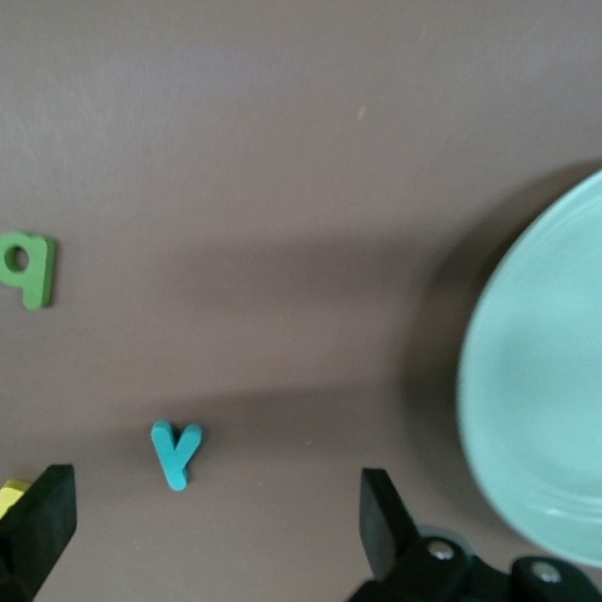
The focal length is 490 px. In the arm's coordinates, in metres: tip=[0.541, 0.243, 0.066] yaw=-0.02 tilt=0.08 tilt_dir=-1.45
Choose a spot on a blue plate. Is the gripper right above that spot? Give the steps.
Blue plate: at (556, 383)
Where the gripper would land: (228, 398)
Offset right in the picture ≈ 0.155 m
Offset up in the picture ≈ 0.007 m
Picture right, in the arm's axes = (cos(yaw), sin(yaw)) = (cos(-0.02), sin(-0.02)) = (1.000, -0.020)
Picture up, in the arm's axes = (-sin(yaw), cos(yaw)) = (0.020, 1.000)
Move = offset right × picture right + offset up × picture up = 0.155 × (1.000, -0.020) + 0.007 × (0.020, 1.000) = (0.155, 0.004) m
Target = tip + move = (0.541, 0.243) + (0.155, 0.004) = (0.696, 0.247) m
Length of the move = √(0.155² + 0.004²) = 0.155 m
Lined up (within 0.02 m)? 0.155 ≥ 0.02, so no
